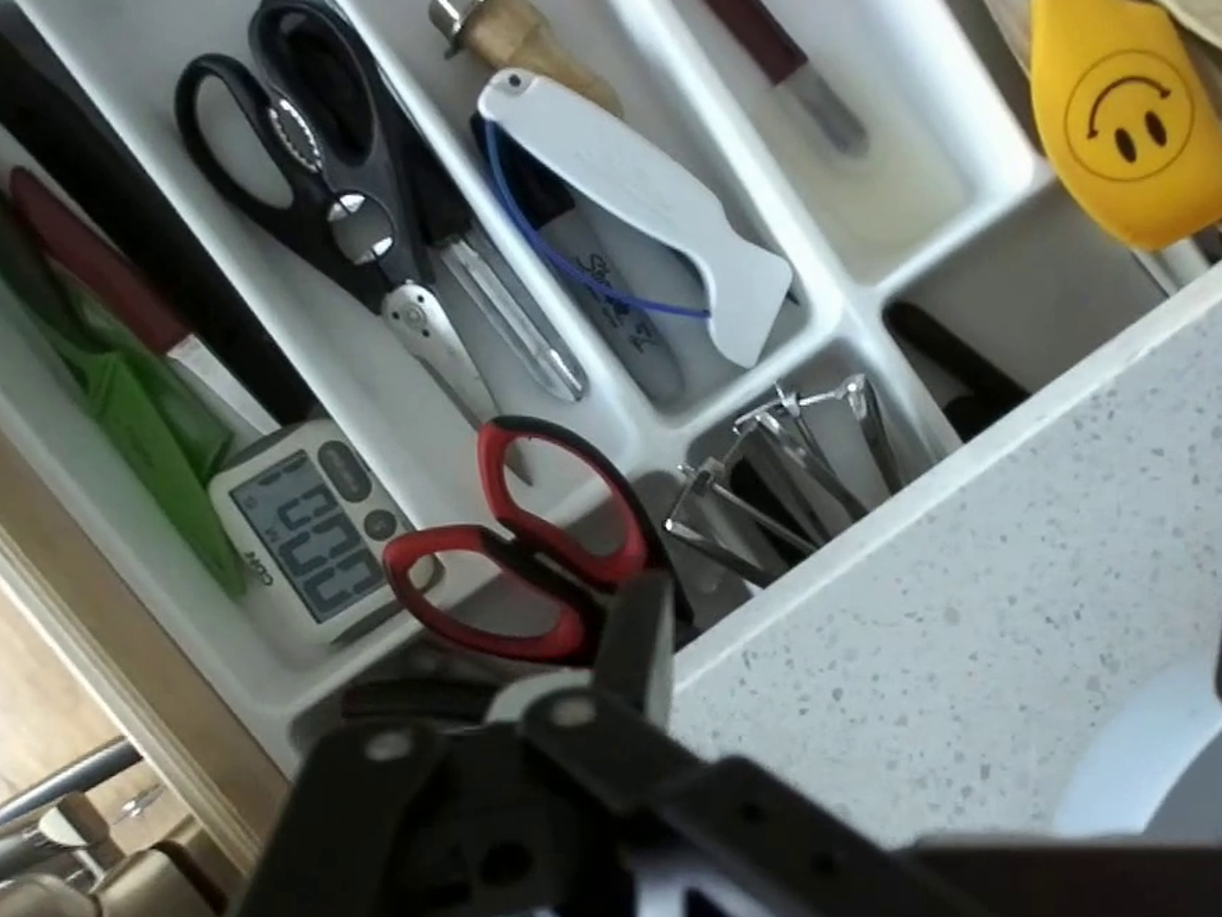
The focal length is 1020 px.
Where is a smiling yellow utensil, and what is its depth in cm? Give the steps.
Pixel: (1125, 126)
Edge pixels: (1045, 150), (1198, 76)
Size in the image = sqrt((1198 - 1045)^2 + (150 - 76)^2) = 170 px
Physical size ≈ 6.3 cm
Depth = focal length * physical size / size in the image = 1020 * 6.3 / 170 = 37.8 cm
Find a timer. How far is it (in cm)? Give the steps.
Pixel: (303, 531)
Edge pixels: (259, 440), (381, 623)
Size in the image = sqrt((381 - 259)^2 + (623 - 440)^2) = 220 px
Physical size ≈ 8.7 cm
Depth = focal length * physical size / size in the image = 1020 * 8.7 / 220 = 40.3 cm
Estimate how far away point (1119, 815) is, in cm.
27.5
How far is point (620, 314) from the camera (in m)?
0.422
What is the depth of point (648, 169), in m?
0.399
